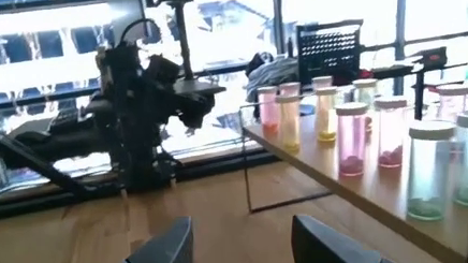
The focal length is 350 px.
From the lens, the pink bottle seen at (352, 111) is about 29.2 cm away.
The sideways correction needed to align the end effector with the pink bottle seen at (352, 111) is 10.4 cm right.
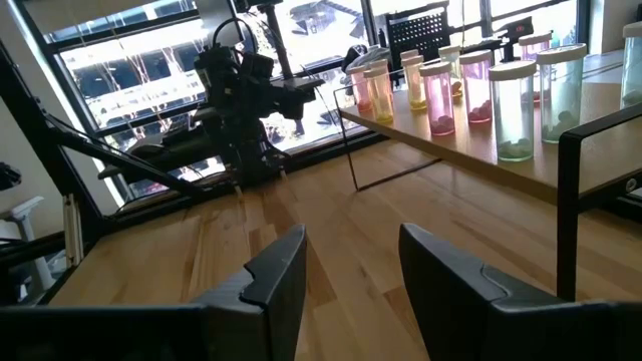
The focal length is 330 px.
From the lens, the pink bottle seen at (435, 73) is about 27.9 cm away.
The sideways correction needed to align the end effector with the pink bottle seen at (435, 73) is 8.2 cm right.
